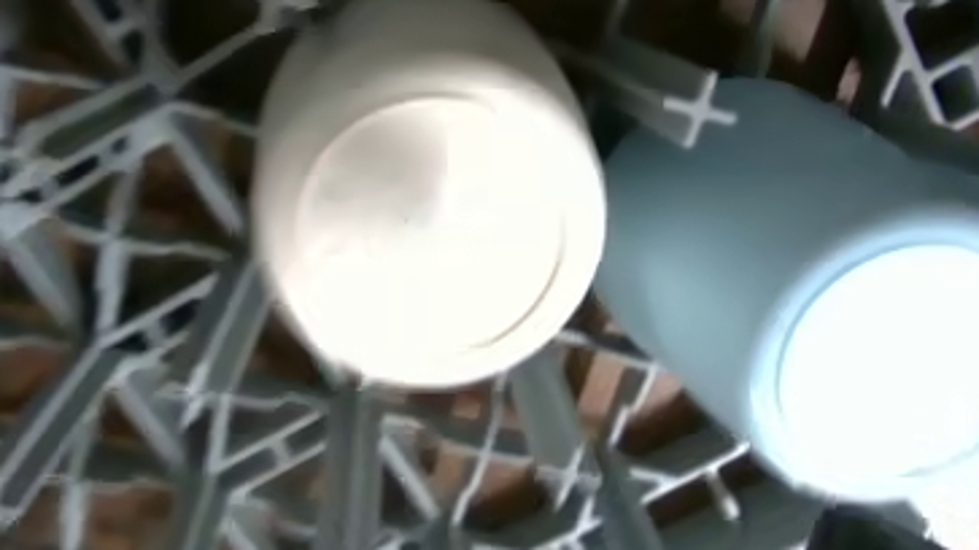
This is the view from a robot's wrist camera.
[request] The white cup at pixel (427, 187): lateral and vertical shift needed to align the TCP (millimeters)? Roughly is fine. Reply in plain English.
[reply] Correction is 5 millimeters to the right and 18 millimeters up.
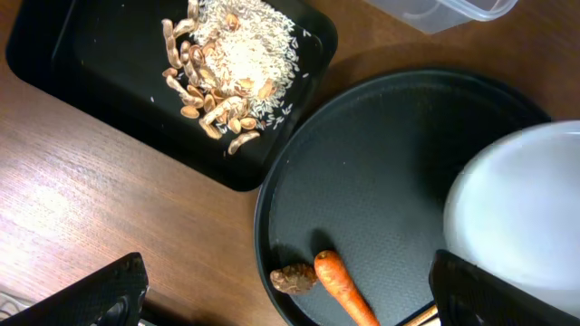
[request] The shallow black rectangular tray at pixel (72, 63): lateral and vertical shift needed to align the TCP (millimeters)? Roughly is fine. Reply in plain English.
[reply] Correction is 230 millimeters to the left and 32 millimeters up.
